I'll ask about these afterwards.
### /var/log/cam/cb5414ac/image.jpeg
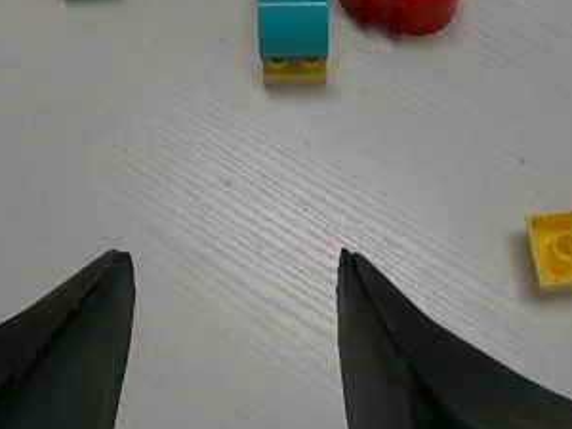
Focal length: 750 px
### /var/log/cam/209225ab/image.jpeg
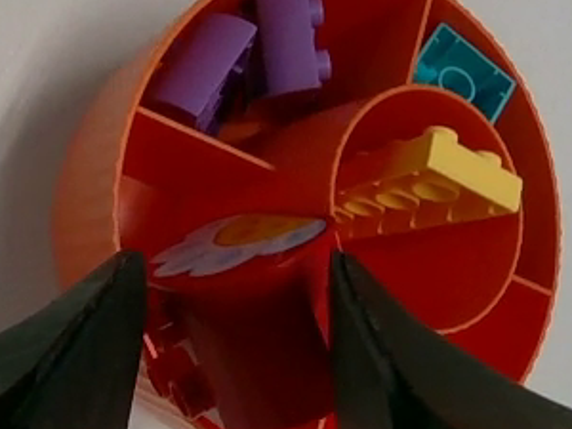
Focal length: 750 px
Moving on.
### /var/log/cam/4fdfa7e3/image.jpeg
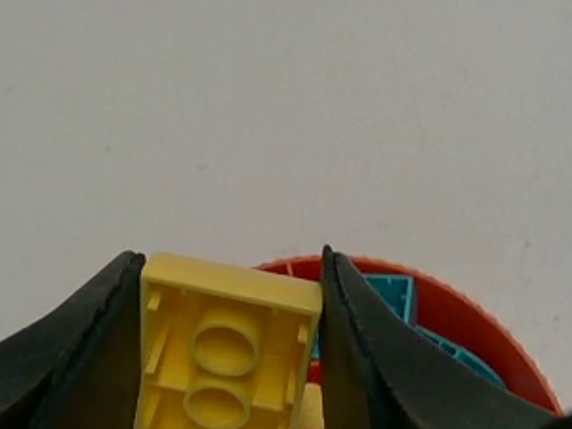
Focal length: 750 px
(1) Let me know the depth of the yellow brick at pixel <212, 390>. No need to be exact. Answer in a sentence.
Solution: The yellow brick at pixel <212, 390> sits about 14 cm away.
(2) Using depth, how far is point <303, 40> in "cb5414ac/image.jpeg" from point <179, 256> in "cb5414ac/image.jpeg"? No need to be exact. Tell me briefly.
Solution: approx 11 cm
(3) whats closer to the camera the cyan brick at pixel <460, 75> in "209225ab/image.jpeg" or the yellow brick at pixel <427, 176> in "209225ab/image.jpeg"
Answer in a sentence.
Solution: The yellow brick is closest.
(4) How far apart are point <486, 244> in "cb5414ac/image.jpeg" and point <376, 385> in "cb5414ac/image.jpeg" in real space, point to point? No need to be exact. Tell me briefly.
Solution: Best guess: 26 cm.
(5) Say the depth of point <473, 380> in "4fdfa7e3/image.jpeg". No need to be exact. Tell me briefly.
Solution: Depth: 9 cm.
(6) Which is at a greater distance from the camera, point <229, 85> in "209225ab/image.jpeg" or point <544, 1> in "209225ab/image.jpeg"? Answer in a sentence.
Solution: That would be point <544, 1> in "209225ab/image.jpeg".
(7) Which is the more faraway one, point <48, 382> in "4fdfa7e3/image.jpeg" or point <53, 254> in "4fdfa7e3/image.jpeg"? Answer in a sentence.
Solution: Point <53, 254> in "4fdfa7e3/image.jpeg" is further away.
